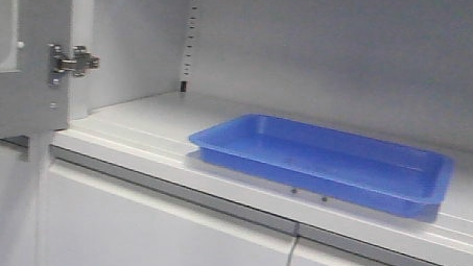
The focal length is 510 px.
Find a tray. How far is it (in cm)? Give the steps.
Pixel: (396, 178)
Opposite edges: (203, 130), (445, 190)
Apparent size = sqrt((445 - 203)^2 + (190 - 130)^2) = 249 px
Physical size: about 32.7 cm
Depth = focal length * physical size / apparent size = 510 * 32.7 / 249 = 67.0 cm
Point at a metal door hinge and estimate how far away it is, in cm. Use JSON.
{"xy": [62, 64], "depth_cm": 77.7}
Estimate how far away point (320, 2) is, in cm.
98.0
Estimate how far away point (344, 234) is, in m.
0.623
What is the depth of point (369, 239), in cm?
60.9
